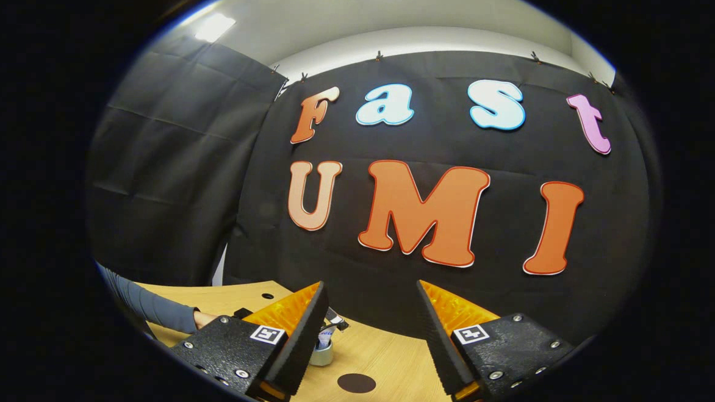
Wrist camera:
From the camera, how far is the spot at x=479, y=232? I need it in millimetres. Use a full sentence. In camera coordinates, the spot at x=479, y=232 has a depth of 386 millimetres.
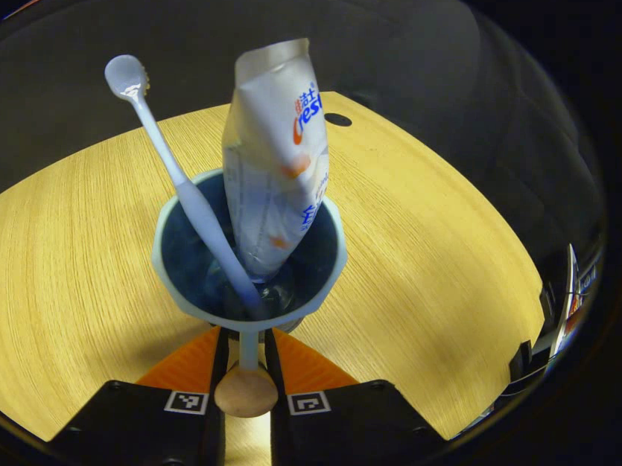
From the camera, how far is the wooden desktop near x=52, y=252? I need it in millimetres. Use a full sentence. In camera coordinates, the wooden desktop near x=52, y=252 has a depth of 171 millimetres.
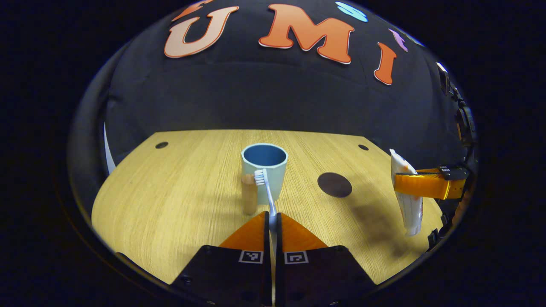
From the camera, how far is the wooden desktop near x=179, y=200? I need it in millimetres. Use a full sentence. In camera coordinates, the wooden desktop near x=179, y=200 has a depth of 256 millimetres.
